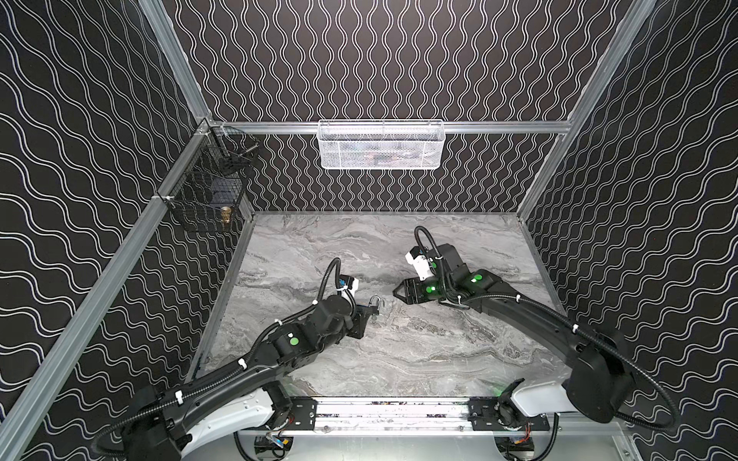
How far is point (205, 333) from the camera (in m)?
0.948
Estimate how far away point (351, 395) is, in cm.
79.2
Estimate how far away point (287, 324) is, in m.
0.587
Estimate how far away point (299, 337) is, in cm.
55.5
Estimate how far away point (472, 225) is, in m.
1.188
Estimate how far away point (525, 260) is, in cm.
107.5
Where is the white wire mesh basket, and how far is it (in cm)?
(381, 140), 60.2 cm
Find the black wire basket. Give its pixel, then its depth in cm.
(216, 170), 101.5 cm
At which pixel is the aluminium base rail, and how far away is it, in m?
(333, 415), 0.770 m
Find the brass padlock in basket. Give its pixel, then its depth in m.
(226, 211), 0.828 m
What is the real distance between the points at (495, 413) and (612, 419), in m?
0.382
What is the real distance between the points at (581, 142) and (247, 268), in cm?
121.3
